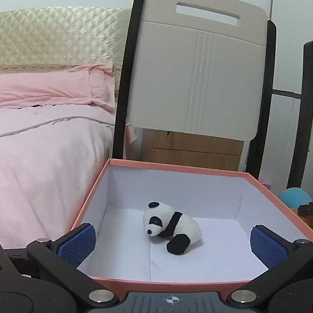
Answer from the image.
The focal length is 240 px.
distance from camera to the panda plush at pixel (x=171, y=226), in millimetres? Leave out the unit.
398
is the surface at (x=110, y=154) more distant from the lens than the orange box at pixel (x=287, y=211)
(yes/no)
Yes.
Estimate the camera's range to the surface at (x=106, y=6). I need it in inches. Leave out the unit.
43.8
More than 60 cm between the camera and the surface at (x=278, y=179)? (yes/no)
Yes.
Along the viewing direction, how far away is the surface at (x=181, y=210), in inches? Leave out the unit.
19.7
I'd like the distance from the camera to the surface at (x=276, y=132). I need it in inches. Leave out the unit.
47.4
